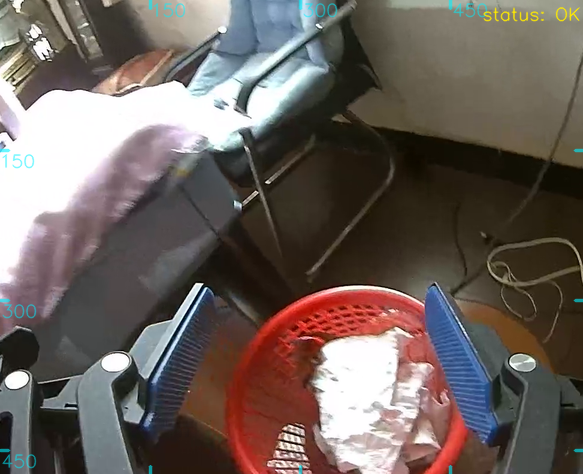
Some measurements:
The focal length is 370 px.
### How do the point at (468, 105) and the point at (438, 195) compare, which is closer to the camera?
the point at (468, 105)

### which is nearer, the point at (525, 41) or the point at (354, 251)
the point at (525, 41)

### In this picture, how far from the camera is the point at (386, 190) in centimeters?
116.2 cm

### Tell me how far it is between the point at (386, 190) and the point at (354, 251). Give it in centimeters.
24.7 cm

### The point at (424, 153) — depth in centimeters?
114.0 cm

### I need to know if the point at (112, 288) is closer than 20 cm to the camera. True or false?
false

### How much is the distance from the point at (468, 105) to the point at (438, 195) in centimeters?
29.9 cm

